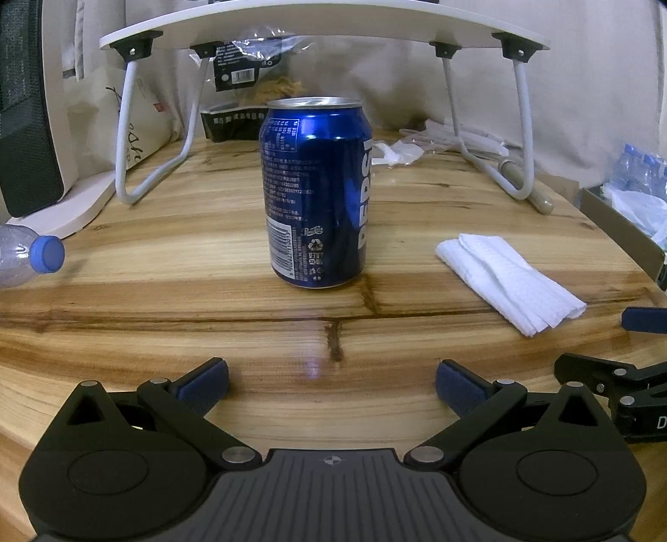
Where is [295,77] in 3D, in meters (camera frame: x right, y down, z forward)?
(-0.075, -0.387, 0.554)

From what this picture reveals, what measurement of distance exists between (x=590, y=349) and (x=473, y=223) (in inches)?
6.68

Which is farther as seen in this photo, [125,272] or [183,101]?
[183,101]

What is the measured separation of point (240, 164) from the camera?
17.38 inches

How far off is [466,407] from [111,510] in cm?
11.5

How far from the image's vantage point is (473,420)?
0.071 meters

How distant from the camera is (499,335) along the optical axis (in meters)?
0.174

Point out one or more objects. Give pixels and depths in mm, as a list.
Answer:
- small white folding desk (324,25): 314 mm

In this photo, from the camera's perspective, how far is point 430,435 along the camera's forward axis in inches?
4.96

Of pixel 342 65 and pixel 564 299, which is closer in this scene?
pixel 564 299

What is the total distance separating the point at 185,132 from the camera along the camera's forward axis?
0.630 meters

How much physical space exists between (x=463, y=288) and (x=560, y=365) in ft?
0.286

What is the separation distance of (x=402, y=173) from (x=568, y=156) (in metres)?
0.532

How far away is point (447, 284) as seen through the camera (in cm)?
21.4

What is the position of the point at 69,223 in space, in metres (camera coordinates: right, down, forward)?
(-0.305, -0.059, 0.275)

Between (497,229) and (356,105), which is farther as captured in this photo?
(497,229)

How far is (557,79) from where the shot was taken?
491 mm

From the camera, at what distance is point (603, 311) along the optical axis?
7.42 inches
